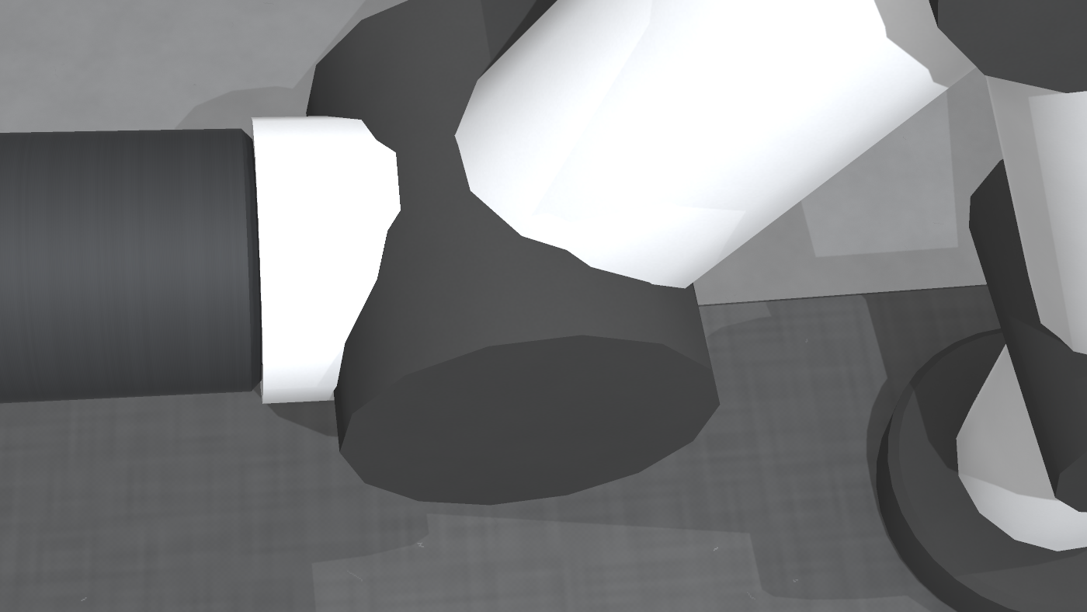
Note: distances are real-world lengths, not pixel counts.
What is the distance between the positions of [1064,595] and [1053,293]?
203 mm

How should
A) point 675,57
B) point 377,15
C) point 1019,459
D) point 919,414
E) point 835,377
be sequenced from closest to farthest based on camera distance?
point 675,57
point 377,15
point 1019,459
point 919,414
point 835,377

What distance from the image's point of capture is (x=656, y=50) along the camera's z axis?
38.6cm

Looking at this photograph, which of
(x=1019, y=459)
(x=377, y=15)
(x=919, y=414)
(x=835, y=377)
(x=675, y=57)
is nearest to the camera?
(x=675, y=57)

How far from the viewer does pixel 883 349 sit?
781mm

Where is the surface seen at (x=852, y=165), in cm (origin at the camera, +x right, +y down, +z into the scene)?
(32.8, -14.9, 177.2)

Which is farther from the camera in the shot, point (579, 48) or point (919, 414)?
point (919, 414)

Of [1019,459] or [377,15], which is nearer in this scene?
[377,15]

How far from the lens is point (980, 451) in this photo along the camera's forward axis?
2.242 feet

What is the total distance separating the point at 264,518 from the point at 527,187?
1.183ft

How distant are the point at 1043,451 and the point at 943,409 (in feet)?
0.452

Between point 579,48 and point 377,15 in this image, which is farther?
point 377,15

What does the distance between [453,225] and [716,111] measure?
0.080m

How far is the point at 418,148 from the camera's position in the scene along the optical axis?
1.452 feet

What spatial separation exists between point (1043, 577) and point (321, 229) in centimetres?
39.2

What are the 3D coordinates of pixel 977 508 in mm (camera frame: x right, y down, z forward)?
(183, 85, 705)

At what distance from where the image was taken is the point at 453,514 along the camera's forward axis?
2.423 ft

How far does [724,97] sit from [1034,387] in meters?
0.250

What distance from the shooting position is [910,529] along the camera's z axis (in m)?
0.706

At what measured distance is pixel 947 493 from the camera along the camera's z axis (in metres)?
0.709

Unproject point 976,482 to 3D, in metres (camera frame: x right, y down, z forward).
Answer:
(0.180, 0.074, 0.697)

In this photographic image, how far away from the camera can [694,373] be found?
1.442ft

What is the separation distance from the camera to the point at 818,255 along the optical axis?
1.718 metres
